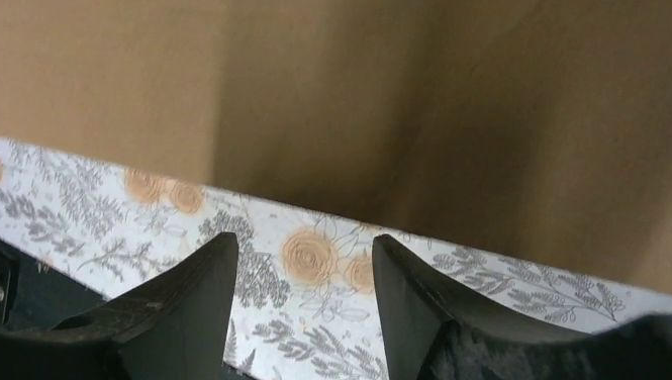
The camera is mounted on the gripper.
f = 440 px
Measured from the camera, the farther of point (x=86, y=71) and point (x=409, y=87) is point (x=86, y=71).
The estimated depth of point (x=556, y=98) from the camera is 8 cm.
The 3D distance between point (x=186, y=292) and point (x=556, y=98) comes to 8 cm.
